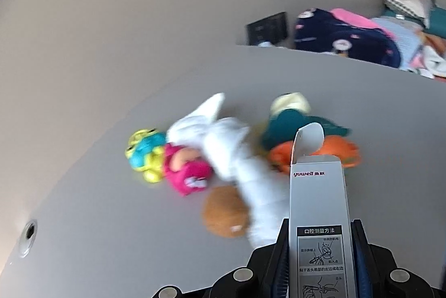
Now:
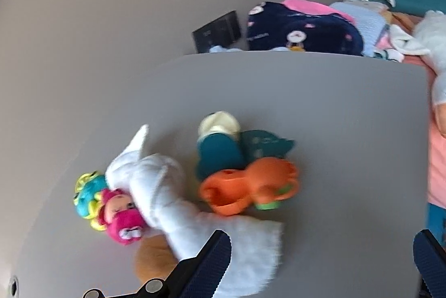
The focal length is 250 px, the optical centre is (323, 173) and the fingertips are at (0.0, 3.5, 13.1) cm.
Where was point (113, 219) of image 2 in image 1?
[181, 168]
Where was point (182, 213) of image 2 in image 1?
[259, 167]
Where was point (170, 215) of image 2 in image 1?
[249, 166]
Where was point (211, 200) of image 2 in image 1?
[280, 162]
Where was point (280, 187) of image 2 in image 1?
[346, 158]
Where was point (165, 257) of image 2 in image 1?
[237, 203]
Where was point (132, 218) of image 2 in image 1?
[200, 169]
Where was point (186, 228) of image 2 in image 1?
[263, 178]
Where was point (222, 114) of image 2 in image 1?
[298, 94]
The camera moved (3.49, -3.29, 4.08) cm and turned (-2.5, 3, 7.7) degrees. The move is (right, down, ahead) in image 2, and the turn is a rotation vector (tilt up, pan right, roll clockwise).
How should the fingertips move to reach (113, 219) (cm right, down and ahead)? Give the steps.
In image 1: (181, 168)
Lens distortion: too large to triangulate
Estimated depth ≈ 14.3 cm
Right of the camera ≈ -16.7 cm
Down from the camera ≈ 3.7 cm
From the fingertips = (right, down, depth) - fingertips = (-16.7, 3.7, 14.3) - (0.0, 3.5, 13.1) = (-16.7, 0.2, 1.2) cm
Between the fingers? no
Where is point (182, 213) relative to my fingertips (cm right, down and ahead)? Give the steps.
In image 1: (259, 167)
Lens distortion: too large to triangulate
Estimated depth ≈ 14.8 cm
Right of the camera ≈ -9.5 cm
Down from the camera ≈ 2.7 cm
From the fingertips = (right, down, depth) - fingertips = (-9.5, 2.7, 14.8) - (0.0, 3.5, 13.1) = (-9.5, -0.8, 1.7) cm
Between the fingers? no
